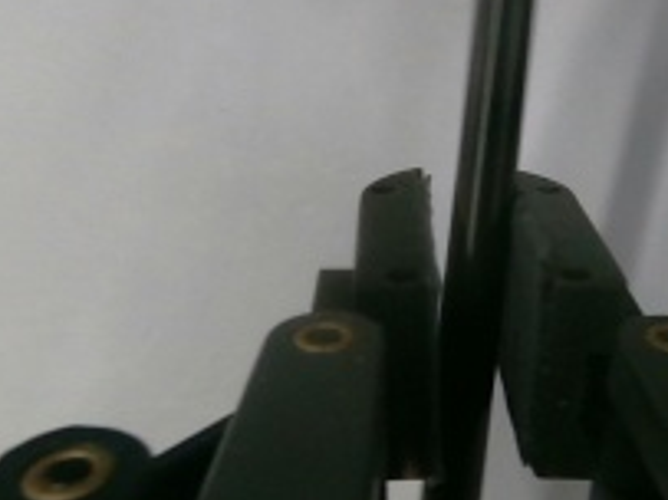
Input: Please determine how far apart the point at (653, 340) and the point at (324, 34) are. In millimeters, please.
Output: Around 124 mm, point to point.
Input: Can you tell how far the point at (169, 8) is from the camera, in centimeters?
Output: Roughly 19 cm.
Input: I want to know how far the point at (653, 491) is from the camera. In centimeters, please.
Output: Its depth is about 7 cm.
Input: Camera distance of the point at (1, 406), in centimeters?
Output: Its depth is about 17 cm.
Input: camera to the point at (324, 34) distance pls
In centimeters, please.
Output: Roughly 17 cm from the viewpoint.
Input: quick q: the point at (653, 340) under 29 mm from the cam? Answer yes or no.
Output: no
